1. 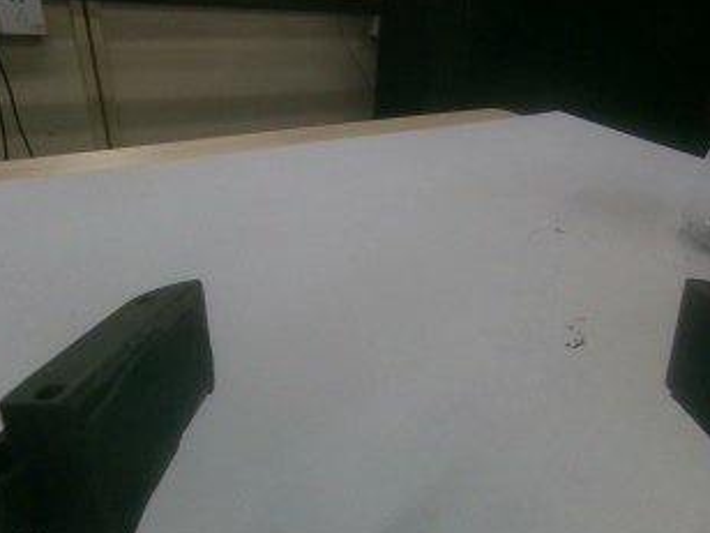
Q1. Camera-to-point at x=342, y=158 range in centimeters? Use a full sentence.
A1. The point at x=342, y=158 appears at a camera distance of 43.1 centimeters.

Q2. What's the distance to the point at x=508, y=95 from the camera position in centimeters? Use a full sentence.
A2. The point at x=508, y=95 has a depth from the camera of 112.9 centimeters.

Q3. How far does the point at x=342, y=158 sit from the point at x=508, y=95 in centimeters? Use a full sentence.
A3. The estimated distance from the point at x=342, y=158 to the point at x=508, y=95 is 84.3 centimeters.

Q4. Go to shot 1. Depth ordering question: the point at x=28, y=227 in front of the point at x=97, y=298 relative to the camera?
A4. no

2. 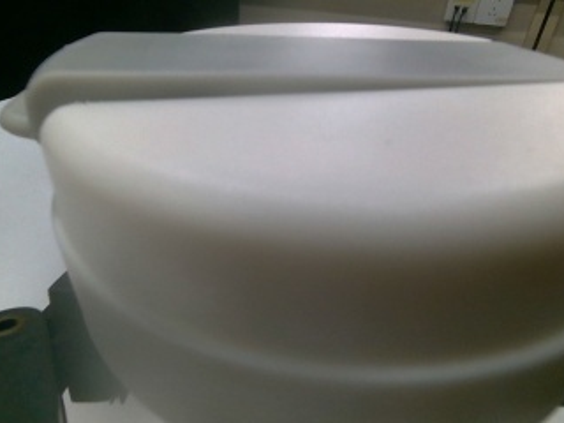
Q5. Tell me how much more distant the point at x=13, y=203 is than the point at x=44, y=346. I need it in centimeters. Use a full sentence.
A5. The point at x=13, y=203 is more remote from the camera than the point at x=44, y=346 by 19.4 centimeters.

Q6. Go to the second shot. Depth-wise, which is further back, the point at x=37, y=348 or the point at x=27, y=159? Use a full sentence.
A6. When the point at x=37, y=348 and the point at x=27, y=159 are compared by camera distance, the farther is the point at x=27, y=159.

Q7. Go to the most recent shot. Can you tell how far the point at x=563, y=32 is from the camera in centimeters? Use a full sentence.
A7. The depth of the point at x=563, y=32 is 108.8 centimeters.

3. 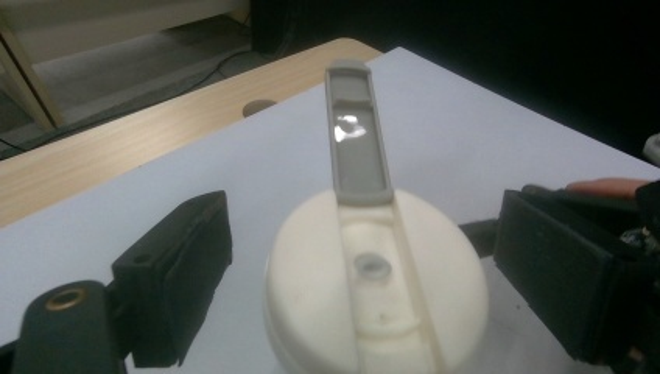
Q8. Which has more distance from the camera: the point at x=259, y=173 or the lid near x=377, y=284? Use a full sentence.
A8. Comparing how far the lid near x=377, y=284 and the point at x=259, y=173 are from the camera, the farther is the point at x=259, y=173.

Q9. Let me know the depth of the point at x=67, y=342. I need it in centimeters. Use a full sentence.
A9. In camera coordinates, the point at x=67, y=342 has a depth of 5.0 centimeters.

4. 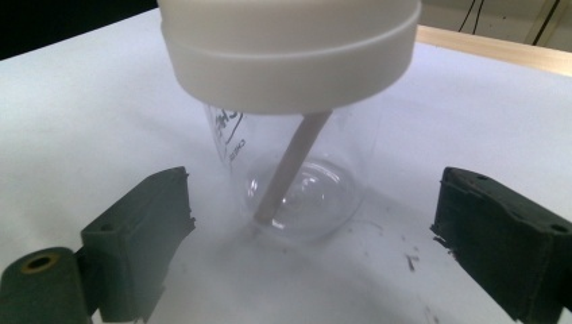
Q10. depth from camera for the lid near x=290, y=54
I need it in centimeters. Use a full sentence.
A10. The lid near x=290, y=54 lies at roughly 7.0 centimeters from the camera.

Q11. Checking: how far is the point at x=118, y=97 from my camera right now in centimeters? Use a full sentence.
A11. The range from the camera to the point at x=118, y=97 is 26.2 centimeters.

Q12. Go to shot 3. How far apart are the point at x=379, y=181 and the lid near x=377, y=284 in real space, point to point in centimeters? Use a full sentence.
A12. Taking depth into account, the point at x=379, y=181 and the lid near x=377, y=284 are 4.7 centimeters apart.

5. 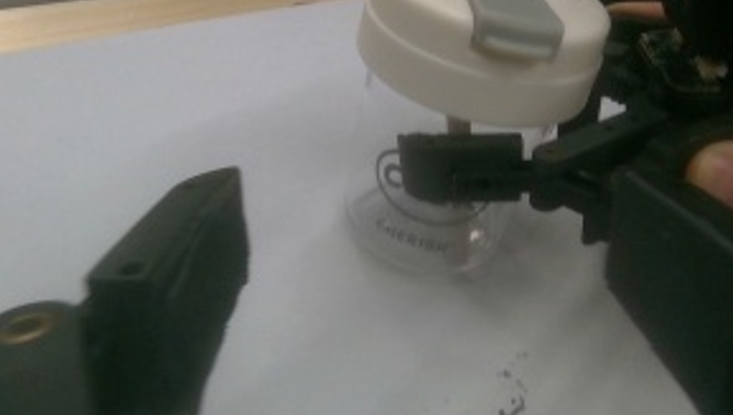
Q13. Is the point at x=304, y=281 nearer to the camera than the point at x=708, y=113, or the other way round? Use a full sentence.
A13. Of the point at x=708, y=113 and the point at x=304, y=281, the shallower in depth is the point at x=708, y=113.

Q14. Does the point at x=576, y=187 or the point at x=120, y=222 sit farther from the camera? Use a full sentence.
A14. Between the point at x=576, y=187 and the point at x=120, y=222, the object deeper in the scene is the point at x=120, y=222.

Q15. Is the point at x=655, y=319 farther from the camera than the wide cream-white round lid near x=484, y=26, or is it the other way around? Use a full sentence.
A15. Of the point at x=655, y=319 and the wide cream-white round lid near x=484, y=26, the camera is farther from the wide cream-white round lid near x=484, y=26.

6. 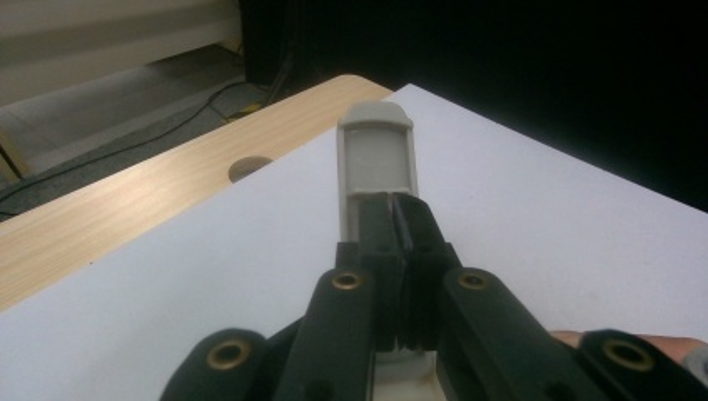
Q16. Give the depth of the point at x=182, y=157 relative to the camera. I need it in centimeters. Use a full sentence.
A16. The depth of the point at x=182, y=157 is 35.5 centimeters.

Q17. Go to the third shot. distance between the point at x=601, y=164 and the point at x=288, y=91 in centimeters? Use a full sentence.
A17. Taking depth into account, the point at x=601, y=164 and the point at x=288, y=91 are 36.9 centimeters apart.

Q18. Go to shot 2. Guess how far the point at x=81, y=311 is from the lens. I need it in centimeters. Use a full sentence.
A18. The camera is separated from the point at x=81, y=311 by 7.2 centimeters.

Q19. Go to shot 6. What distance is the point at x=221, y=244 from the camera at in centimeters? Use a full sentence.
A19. The photo places the point at x=221, y=244 at a depth of 26.1 centimeters.

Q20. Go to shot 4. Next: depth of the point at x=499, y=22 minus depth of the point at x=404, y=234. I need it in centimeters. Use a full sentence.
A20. Seen from the camera, the point at x=499, y=22 lies further off than the point at x=404, y=234 by about 98.0 centimeters.

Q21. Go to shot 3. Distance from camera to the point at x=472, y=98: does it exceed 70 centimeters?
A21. no

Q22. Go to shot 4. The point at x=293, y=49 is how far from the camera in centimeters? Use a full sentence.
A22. In camera coordinates, the point at x=293, y=49 has a depth of 7.0 centimeters.

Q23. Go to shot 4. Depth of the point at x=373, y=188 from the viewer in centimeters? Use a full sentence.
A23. The z-distance from the camera to the point at x=373, y=188 is 16.6 centimeters.

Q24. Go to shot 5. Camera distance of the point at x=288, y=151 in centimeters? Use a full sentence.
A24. The camera's distance to the point at x=288, y=151 comes out to 27.8 centimeters.

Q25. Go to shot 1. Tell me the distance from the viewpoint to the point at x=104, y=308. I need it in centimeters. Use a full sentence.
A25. The photo places the point at x=104, y=308 at a depth of 23.9 centimeters.

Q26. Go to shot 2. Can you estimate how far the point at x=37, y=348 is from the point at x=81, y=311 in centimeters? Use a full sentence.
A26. As the crow flies, the point at x=81, y=311 to the point at x=37, y=348 is 1.4 centimeters.

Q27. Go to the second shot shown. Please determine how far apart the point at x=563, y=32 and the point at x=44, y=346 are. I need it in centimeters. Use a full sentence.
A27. The 3D distance between the point at x=563, y=32 and the point at x=44, y=346 comes to 141.6 centimeters.

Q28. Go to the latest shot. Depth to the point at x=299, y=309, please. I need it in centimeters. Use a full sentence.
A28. The photo places the point at x=299, y=309 at a depth of 23.3 centimeters.

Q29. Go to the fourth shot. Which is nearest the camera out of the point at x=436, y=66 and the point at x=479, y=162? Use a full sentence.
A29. Of the point at x=479, y=162 and the point at x=436, y=66, the one nearer the lens is the point at x=479, y=162.

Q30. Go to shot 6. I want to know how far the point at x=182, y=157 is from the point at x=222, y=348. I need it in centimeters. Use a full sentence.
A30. The vector from the point at x=182, y=157 to the point at x=222, y=348 has a length of 33.6 centimeters.

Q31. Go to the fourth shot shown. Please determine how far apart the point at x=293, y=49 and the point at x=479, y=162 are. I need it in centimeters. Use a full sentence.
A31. Taking depth into account, the point at x=293, y=49 and the point at x=479, y=162 are 15.6 centimeters apart.

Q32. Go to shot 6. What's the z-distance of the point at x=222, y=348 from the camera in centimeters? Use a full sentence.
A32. The range from the camera to the point at x=222, y=348 is 6.0 centimeters.

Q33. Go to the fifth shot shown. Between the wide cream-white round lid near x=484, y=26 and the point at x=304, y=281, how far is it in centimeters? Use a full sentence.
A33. distance from the point at x=304, y=281 to the wide cream-white round lid near x=484, y=26 is roughly 12.1 centimeters

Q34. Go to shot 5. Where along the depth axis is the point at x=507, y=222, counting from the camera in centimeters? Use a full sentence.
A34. Seen from the camera, the point at x=507, y=222 lies at a depth of 26.4 centimeters.

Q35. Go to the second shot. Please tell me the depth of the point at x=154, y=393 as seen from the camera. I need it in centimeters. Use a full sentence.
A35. Along the camera's viewing axis, the point at x=154, y=393 is 6.8 centimeters out.

